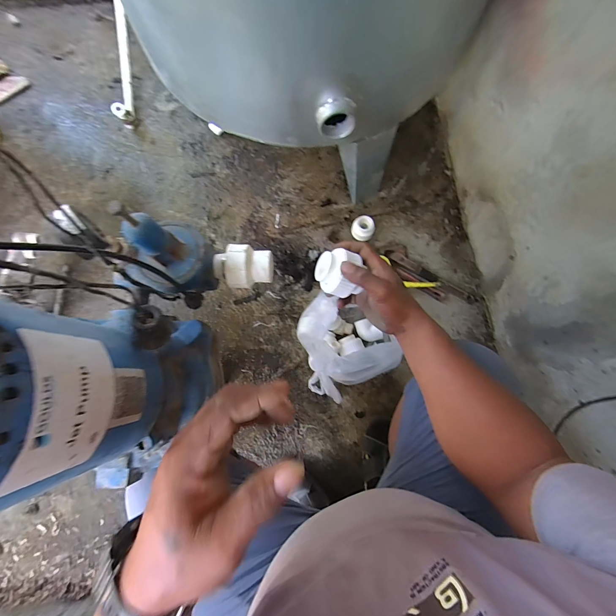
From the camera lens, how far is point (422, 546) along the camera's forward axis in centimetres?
25.5

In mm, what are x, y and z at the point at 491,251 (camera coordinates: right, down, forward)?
(446, -138, 742)

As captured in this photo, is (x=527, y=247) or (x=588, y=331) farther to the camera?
(x=527, y=247)

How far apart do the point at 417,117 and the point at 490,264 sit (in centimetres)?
48.9

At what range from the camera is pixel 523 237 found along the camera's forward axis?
25.34 inches

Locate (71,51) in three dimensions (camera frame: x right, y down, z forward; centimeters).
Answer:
(-72.0, -78.0, 93.0)

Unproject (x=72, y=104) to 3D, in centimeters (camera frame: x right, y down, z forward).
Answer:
(-69.5, -60.0, 90.1)

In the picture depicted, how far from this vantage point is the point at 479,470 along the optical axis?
0.348 m

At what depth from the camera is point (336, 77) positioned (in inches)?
21.24

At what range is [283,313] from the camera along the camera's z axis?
0.816 meters

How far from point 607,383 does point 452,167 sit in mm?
635

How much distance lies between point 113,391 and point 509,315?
2.607 ft

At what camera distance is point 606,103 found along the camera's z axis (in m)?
0.448

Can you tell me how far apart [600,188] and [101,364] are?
0.695m

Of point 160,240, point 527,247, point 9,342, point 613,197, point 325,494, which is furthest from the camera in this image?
point 325,494

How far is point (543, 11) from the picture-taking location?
515mm

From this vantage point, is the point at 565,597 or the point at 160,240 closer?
the point at 565,597

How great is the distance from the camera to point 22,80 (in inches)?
35.96

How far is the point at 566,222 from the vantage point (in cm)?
53.8

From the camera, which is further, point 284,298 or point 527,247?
point 284,298

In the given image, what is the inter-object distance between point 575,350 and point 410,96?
584 millimetres

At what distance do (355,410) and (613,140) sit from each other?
67.9cm

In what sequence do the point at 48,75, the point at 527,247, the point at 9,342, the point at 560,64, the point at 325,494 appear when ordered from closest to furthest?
1. the point at 9,342
2. the point at 560,64
3. the point at 527,247
4. the point at 325,494
5. the point at 48,75
